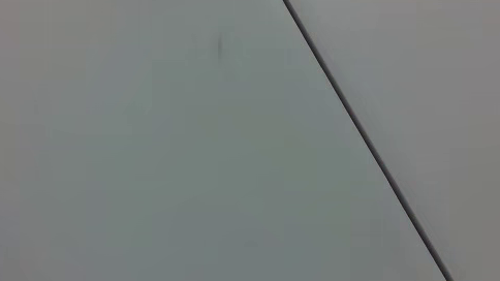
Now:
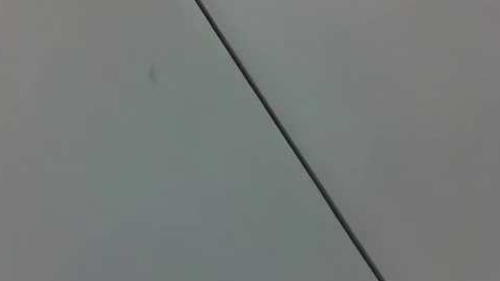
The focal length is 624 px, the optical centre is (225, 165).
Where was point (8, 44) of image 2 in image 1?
[79, 12]
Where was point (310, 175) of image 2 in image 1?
[378, 163]
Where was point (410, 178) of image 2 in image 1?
[486, 174]
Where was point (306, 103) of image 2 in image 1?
[379, 89]
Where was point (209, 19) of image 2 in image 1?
out of view
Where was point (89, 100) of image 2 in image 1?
[155, 72]
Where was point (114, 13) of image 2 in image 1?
out of view
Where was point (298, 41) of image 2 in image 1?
[374, 24]
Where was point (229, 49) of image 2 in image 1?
[302, 28]
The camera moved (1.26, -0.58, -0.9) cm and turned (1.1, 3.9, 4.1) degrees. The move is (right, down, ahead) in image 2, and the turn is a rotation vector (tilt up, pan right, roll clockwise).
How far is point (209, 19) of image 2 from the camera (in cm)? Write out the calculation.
Same point in image 1: out of view, so can't triangulate
Depth ≈ 42.8 cm
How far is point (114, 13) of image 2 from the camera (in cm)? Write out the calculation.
Same point in image 1: out of view, so can't triangulate
Depth ≈ 43.6 cm
